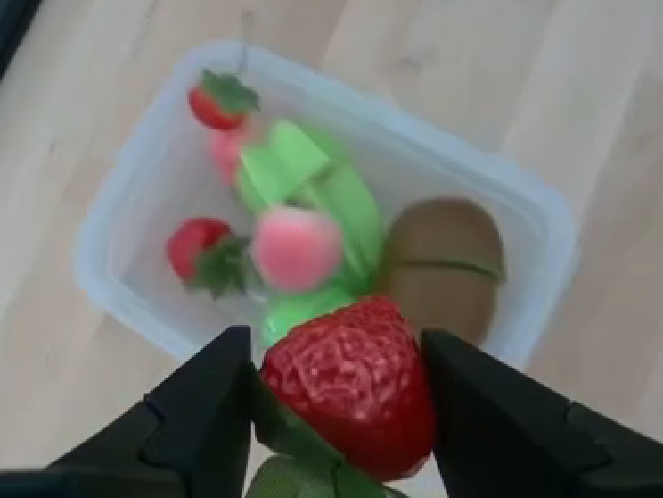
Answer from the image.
<question>In a depth visualization where nearer surfaces are drawn brighter, which would appear brighter, the big strawberry at (353, 388) or the brown kiwi?</question>
<answer>the big strawberry</answer>
<question>Which side of the photo, bottom or top, should a crop start from so that the big strawberry at (353, 388) disappears before the brown kiwi?</question>
<answer>bottom</answer>
<question>If you slide a card upward over the picture from the bottom, which of the brown kiwi or the big strawberry at (353, 388) disappears later?</question>
<answer>the brown kiwi</answer>
<question>Would an on-camera flash light the brown kiwi less strongly than the big strawberry at (353, 388)?</question>
<answer>yes</answer>
